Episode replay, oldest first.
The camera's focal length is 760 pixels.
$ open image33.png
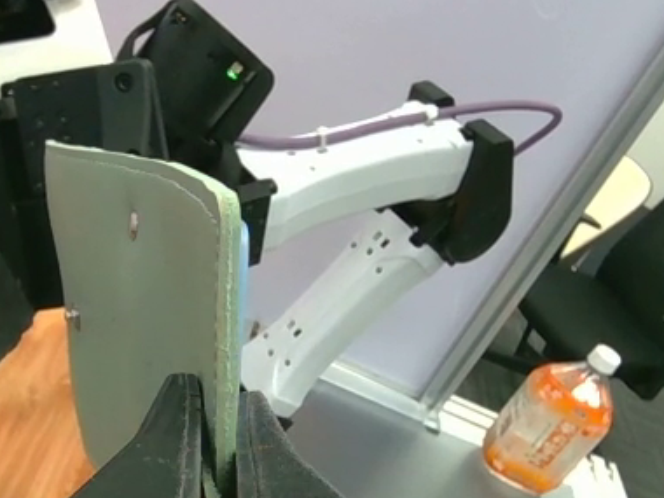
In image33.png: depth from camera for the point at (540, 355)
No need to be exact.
About 2774 millimeters.
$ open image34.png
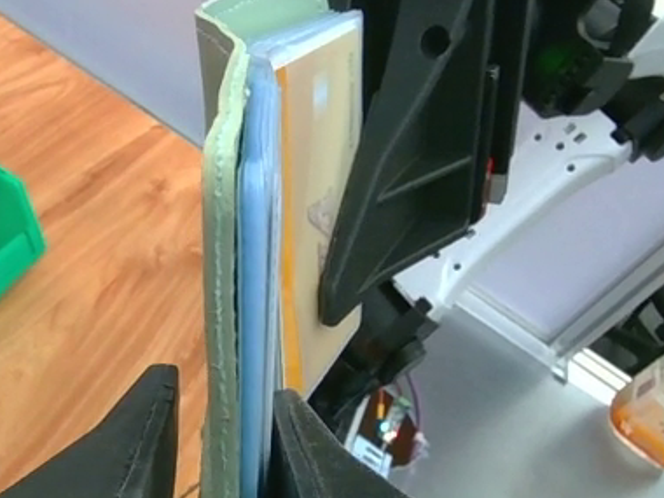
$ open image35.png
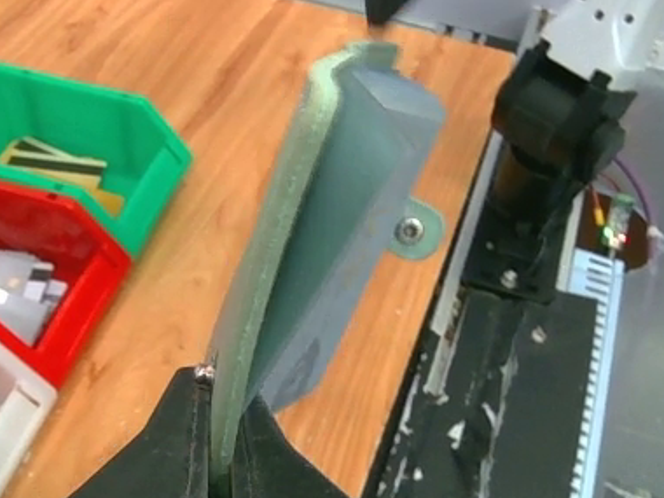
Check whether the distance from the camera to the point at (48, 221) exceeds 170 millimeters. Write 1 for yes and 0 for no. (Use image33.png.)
1
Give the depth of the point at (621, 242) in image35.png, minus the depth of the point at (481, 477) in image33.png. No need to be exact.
-289 millimeters.
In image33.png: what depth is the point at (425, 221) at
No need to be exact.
About 614 millimeters.
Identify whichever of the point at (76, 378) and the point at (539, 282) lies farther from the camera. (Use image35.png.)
The point at (539, 282).
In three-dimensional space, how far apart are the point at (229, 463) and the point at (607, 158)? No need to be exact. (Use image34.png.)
About 524 millimeters.
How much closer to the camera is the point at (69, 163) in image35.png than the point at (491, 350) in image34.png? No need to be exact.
271 millimeters.
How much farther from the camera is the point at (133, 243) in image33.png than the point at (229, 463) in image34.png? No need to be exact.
53 millimeters.
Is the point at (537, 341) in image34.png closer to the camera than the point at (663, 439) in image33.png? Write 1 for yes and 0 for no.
1
